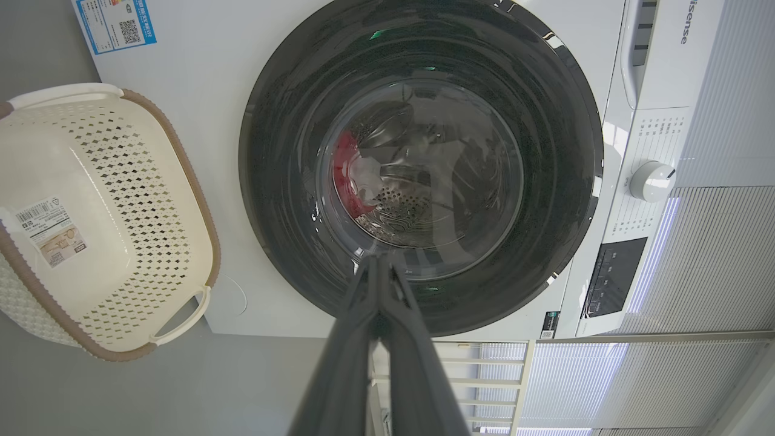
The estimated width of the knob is 4.5 centimetres.
